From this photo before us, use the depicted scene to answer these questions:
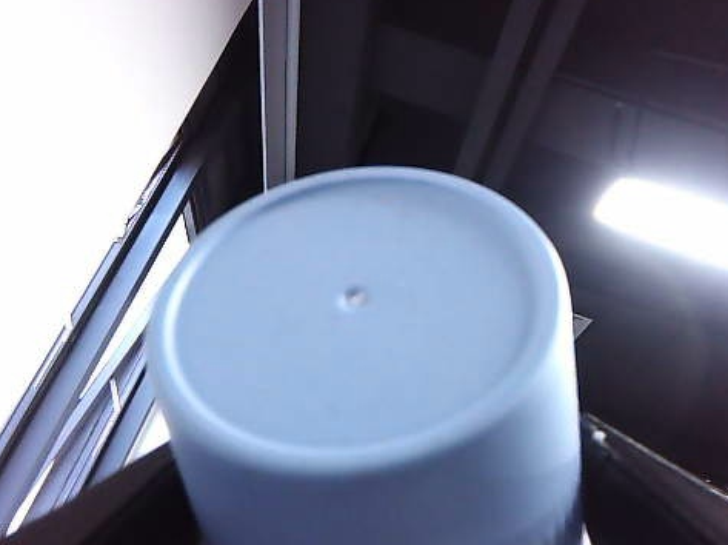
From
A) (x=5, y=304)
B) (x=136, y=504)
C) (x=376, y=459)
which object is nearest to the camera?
(x=376, y=459)

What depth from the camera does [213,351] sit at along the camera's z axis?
3.45 inches

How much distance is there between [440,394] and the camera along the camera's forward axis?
0.080 metres

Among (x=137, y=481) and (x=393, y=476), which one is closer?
(x=393, y=476)

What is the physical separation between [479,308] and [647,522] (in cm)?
4.1

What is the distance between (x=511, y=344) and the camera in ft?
0.274

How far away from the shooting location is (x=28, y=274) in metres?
1.201

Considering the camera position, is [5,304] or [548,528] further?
[5,304]

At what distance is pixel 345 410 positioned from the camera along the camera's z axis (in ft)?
0.263

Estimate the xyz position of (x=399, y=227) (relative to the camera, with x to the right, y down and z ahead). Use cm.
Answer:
(0.5, -0.6, 9.9)

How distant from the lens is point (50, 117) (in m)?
1.102

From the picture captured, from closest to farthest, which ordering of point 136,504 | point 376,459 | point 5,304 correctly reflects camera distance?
point 376,459, point 136,504, point 5,304

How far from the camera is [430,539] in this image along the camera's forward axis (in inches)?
3.20

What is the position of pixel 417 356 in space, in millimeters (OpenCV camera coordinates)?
(7, 10, 84)

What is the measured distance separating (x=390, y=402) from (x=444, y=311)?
0.048 ft

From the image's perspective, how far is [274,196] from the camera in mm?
106

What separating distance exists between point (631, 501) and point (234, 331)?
0.206 feet

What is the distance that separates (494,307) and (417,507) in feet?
0.086

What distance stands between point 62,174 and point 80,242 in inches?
6.51

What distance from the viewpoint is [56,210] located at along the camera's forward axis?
3.952 ft

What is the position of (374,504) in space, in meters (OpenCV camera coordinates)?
(0.001, 0.026, 0.078)

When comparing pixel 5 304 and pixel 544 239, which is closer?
pixel 544 239

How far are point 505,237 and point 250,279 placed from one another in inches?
1.39
